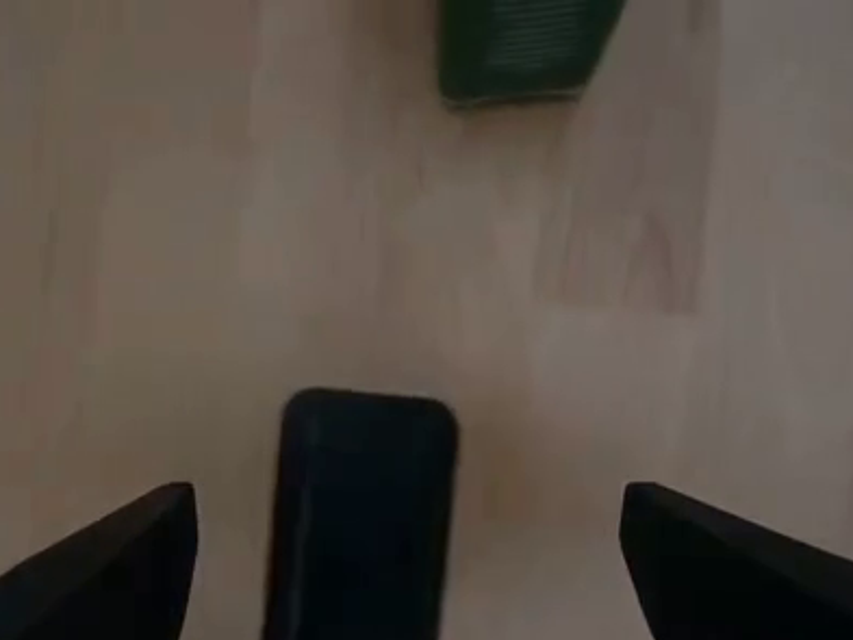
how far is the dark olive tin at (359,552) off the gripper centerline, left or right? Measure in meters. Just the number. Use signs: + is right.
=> -0.007
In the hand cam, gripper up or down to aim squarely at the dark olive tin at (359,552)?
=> down
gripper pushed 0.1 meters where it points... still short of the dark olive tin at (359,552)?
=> no
